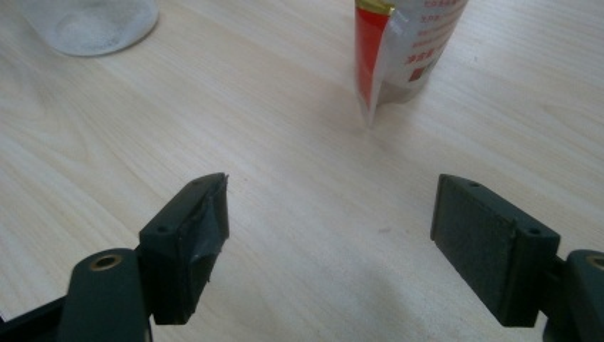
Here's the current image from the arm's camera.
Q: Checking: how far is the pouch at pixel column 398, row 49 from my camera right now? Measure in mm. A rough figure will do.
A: Approximately 140 millimetres.
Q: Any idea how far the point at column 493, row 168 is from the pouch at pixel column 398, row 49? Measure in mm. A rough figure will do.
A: Approximately 78 millimetres.
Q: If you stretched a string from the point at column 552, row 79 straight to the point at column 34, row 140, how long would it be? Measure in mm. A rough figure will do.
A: Approximately 309 millimetres.
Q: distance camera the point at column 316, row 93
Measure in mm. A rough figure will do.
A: Approximately 186 millimetres.
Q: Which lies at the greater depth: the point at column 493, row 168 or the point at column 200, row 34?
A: The point at column 200, row 34.
